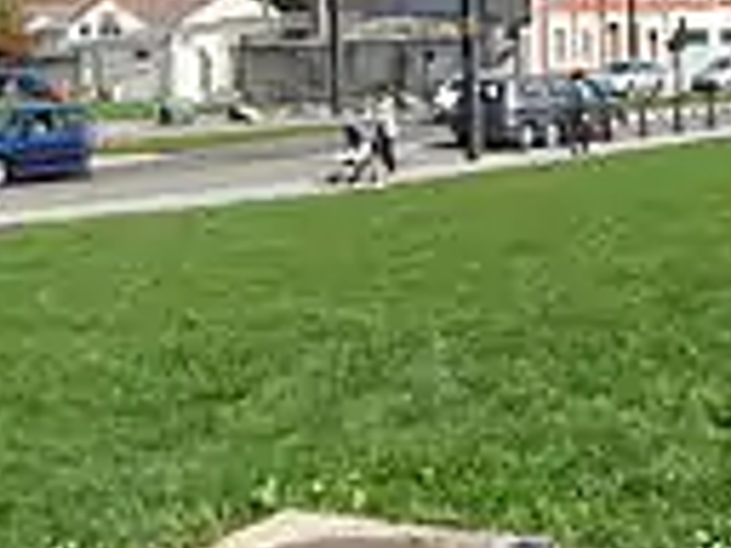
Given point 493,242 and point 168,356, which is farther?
point 493,242

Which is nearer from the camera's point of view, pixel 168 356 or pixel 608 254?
pixel 168 356

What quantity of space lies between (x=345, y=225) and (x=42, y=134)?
71.3 ft

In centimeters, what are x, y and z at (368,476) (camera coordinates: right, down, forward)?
(1, 74, 1176)

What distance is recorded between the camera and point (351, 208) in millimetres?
32529

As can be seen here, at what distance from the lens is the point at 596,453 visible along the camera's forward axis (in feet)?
39.4

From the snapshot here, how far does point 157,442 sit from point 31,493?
1.58 metres

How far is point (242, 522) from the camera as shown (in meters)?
10.8

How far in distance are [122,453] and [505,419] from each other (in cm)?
158

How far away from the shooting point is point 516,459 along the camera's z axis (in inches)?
472

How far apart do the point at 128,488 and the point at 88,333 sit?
6.25 metres

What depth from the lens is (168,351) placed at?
16.7 meters

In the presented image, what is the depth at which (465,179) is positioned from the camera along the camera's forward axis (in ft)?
134

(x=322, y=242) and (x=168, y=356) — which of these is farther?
(x=322, y=242)

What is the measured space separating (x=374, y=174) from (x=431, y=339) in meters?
28.3

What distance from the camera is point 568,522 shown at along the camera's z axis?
10.4 meters

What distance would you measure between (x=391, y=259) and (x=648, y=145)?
29806 millimetres

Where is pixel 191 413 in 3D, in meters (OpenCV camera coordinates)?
(-0.75, 0.61, 14.12)

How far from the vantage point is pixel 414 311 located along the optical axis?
18.1 meters

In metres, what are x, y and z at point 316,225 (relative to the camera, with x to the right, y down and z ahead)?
(-0.42, -0.43, 28.68)

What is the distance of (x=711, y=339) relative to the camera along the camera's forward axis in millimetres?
15471
